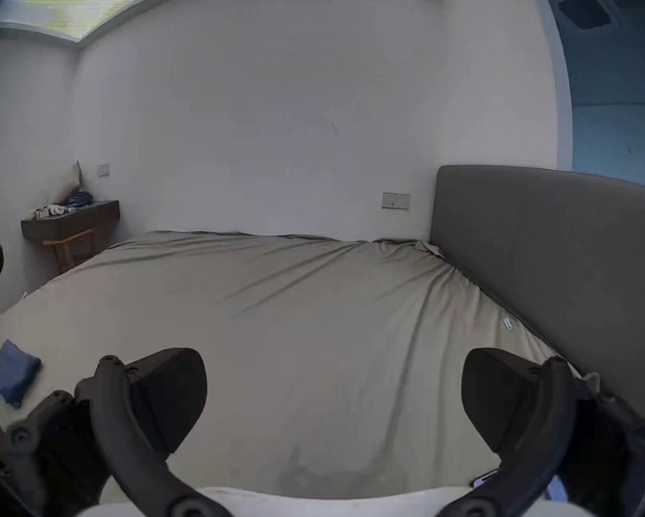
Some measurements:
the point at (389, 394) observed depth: 40 cm.
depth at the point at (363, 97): 109 cm.
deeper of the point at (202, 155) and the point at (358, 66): The point at (202, 155).
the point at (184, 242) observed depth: 119 cm.
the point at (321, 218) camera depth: 136 cm.
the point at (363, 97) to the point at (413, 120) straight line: 33 cm.
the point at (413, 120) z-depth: 112 cm.
